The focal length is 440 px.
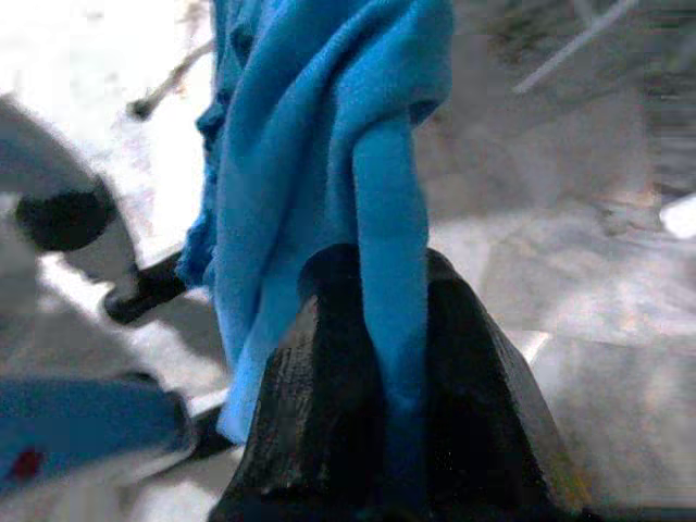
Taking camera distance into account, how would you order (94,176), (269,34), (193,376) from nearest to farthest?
(269,34)
(94,176)
(193,376)

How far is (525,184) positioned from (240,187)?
905 millimetres

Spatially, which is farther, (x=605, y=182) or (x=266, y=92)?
(x=605, y=182)

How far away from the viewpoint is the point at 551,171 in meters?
0.920

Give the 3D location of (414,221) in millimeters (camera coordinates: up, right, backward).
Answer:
(5, 10, -65)

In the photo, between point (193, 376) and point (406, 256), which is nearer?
point (406, 256)

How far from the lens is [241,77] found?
3.58 inches

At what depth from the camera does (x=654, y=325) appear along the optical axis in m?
0.809

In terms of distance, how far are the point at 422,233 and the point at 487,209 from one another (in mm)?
863

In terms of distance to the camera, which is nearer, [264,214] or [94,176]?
[264,214]

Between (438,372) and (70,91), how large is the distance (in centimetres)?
111.2

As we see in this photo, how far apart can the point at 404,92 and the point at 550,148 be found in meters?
0.993

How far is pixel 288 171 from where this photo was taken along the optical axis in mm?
95

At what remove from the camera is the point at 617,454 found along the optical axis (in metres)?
0.732

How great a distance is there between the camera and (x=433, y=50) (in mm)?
73

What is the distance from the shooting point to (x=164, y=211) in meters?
0.827

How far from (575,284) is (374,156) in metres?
0.880

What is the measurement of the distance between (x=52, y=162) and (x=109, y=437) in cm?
26.2

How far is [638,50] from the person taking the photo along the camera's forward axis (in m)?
1.052

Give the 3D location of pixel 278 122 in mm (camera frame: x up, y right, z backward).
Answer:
(27, -14, -89)

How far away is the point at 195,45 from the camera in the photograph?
0.983m

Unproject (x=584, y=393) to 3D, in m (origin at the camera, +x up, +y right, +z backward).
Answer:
(-0.236, 0.412, -0.761)

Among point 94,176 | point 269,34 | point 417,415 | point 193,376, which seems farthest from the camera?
point 193,376
